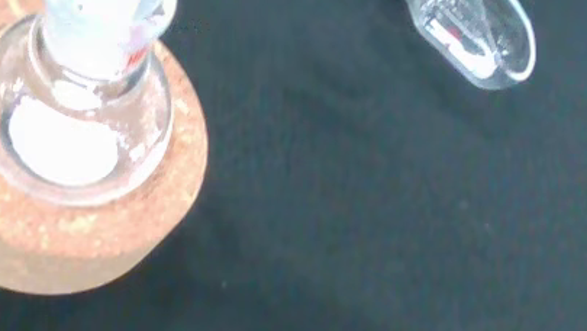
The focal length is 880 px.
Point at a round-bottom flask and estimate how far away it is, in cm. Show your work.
Location: (73, 115)
Edges: (11, 27), (172, 119)
Apparent span = sqrt((172 - 11)^2 + (119 - 27)^2) = 185 px
Real span ≈ 4.5 cm
Depth = focal length * real span / apparent span = 880 * 4.5 / 185 = 21.4 cm
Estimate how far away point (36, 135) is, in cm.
22.1
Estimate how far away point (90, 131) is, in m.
0.222
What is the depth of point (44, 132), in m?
0.221
